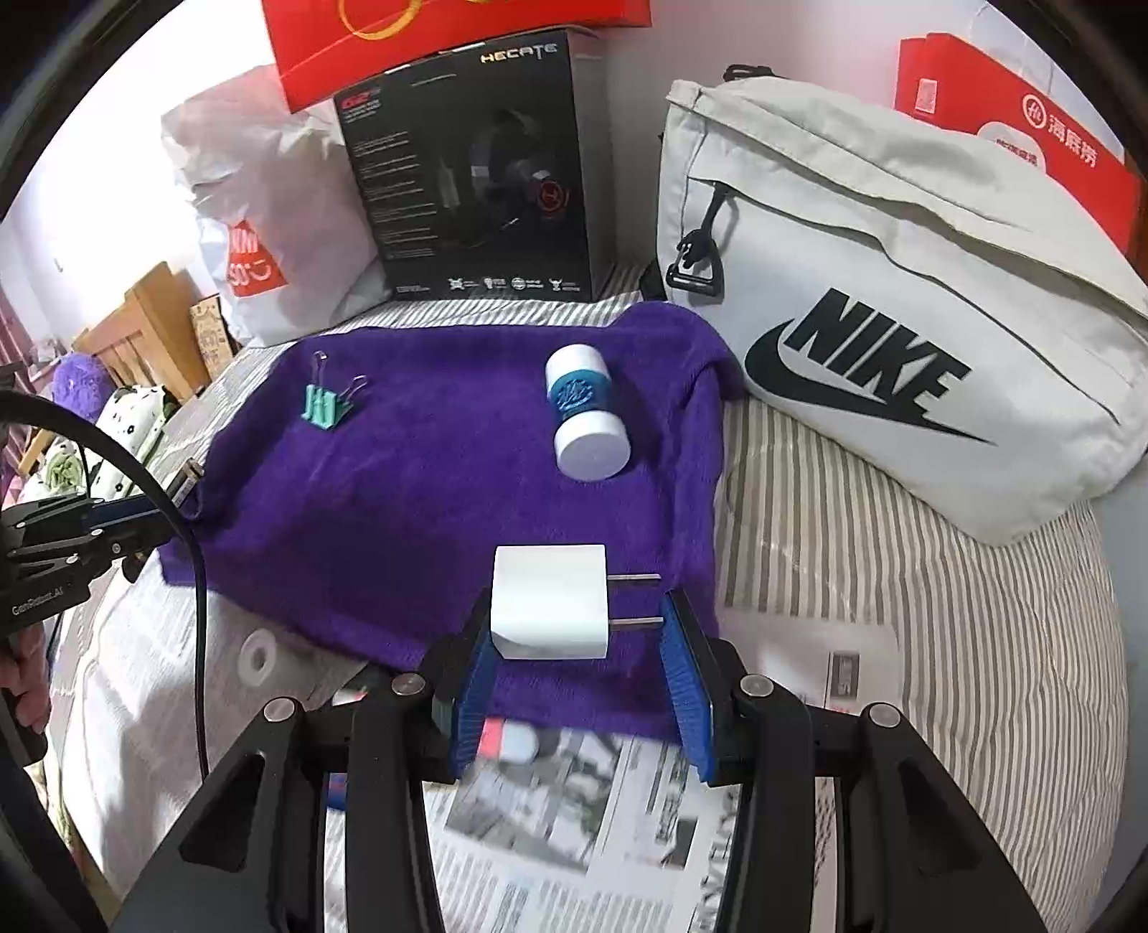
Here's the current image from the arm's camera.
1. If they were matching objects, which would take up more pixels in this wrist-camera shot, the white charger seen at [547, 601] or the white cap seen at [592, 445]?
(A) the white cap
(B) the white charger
(B) the white charger
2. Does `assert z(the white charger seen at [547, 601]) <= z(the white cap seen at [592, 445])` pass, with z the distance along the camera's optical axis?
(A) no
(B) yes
(B) yes
